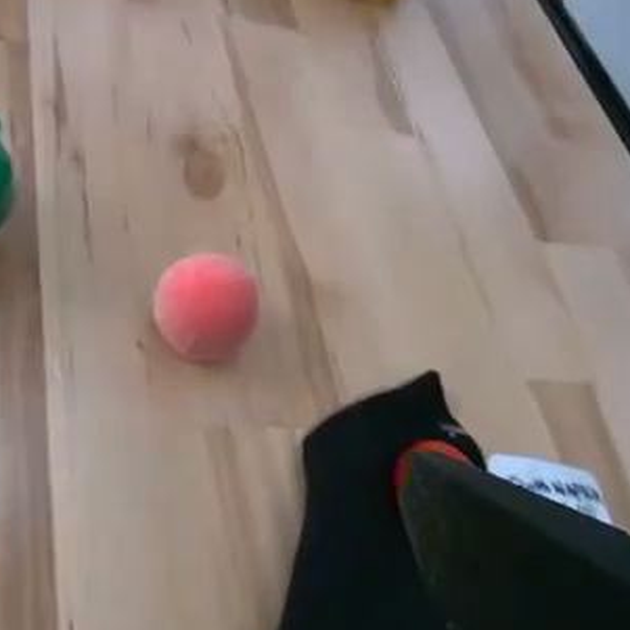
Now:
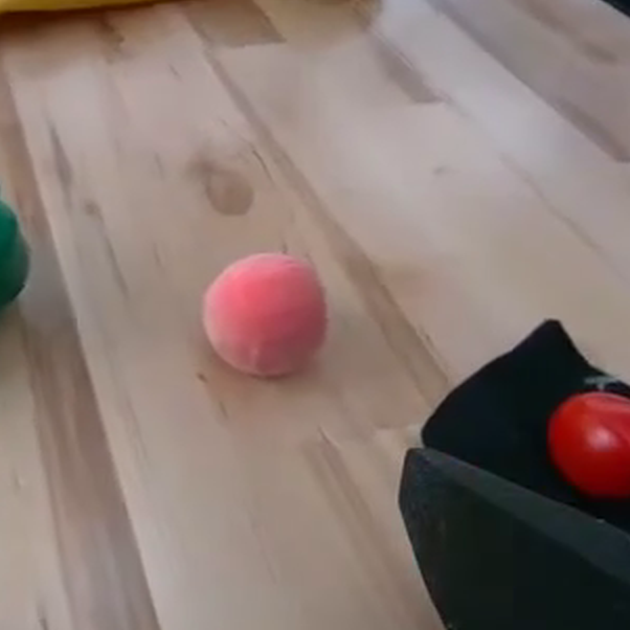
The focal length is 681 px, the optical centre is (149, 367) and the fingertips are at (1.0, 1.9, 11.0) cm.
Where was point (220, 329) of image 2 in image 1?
[166, 311]
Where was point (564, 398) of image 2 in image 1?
[420, 438]
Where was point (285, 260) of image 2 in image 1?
[235, 266]
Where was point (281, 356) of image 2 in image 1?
[210, 347]
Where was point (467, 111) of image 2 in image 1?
[433, 153]
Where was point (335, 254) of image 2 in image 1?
[280, 260]
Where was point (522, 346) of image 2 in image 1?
[404, 388]
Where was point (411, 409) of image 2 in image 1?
[302, 414]
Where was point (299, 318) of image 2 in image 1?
[232, 321]
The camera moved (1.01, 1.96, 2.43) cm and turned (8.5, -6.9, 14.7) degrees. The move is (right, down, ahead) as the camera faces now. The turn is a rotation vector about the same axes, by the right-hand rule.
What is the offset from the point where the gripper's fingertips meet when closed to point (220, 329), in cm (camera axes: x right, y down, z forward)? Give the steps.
In image 1: (166, 311)
Lens distortion: small
Corrected for the turn = (166, 311) rotated by (-8.5, 6.9, -14.7) degrees = (246, 398)
Shift in y = 398 - 329 = 69 px
Pixels from centre = 398 - 367 = 31 px
Depth = (focal length * move down - pixels from centre * move ahead) / shift = (681 * 1.96 - 31 * 2.43) / 69 = (1334.76 - 75.33) / 69 = 1259.43 / 69 = 18.3 cm
Right of the camera = (x - centre x) * depth / focal length = (220 - 149) * 18.3 / 681 = 1.9 cm
Down from the camera = (y - centre y) * depth / focal length = (329 - 367) * 18.3 / 681 = -1.0 cm
From the fingertips = (right, down, depth) - fingertips = (1.9, -1.0, 18.3) - (1.0, 1.9, 11.0) = (0.9, -2.9, 7.3) cm
Is that point where the fingertips would close? no
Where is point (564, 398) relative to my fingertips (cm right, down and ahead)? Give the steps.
In image 1: (420, 438)
Lens distortion: small
Corrected for the turn = (420, 438) rotated by (-8.5, 6.9, -14.7) degrees = (550, 460)
Shift in y = 460 - 398 = 62 px
Pixels from centre = 460 - 367 = 93 px
Depth = (focal length * move down - pixels from centre * move ahead) / shift = (681 * 1.96 - 93 * 2.43) / 62 = (1334.76 - 225.99) / 62 = 1108.77 / 62 = 17.9 cm
Right of the camera = (x - centre x) * depth / focal length = (564 - 149) * 17.9 / 681 = 10.9 cm
Down from the camera = (y - centre y) * depth / focal length = (398 - 367) * 17.9 / 681 = 0.8 cm
From the fingertips = (right, down, depth) - fingertips = (10.9, 0.8, 17.9) - (1.0, 1.9, 11.0) = (9.9, -1.1, 6.9) cm
Is that point where the fingertips would close? no
